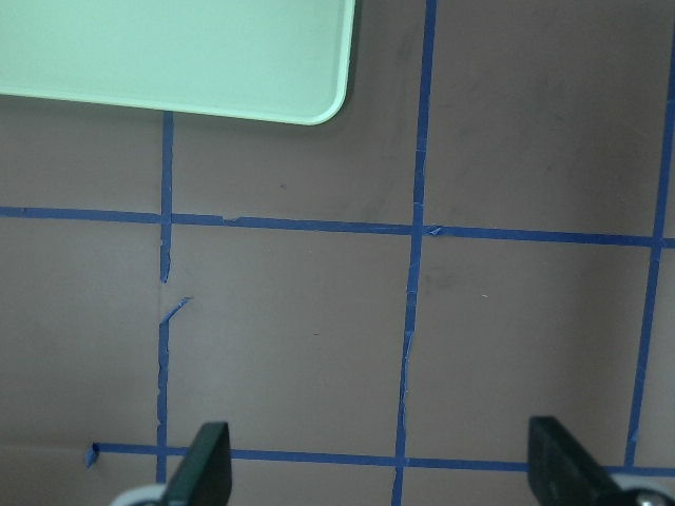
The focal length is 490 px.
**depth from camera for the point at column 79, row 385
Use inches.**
It's about 19.2 inches away.

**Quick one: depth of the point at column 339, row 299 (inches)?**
19.0 inches.

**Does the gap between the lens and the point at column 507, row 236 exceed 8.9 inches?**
yes

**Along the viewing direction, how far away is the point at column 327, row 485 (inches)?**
It's about 19.8 inches away.

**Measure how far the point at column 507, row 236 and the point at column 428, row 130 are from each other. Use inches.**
~5.1 inches

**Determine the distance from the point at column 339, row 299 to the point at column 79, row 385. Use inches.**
10.8 inches

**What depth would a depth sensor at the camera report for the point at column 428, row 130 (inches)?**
18.3 inches from the camera.

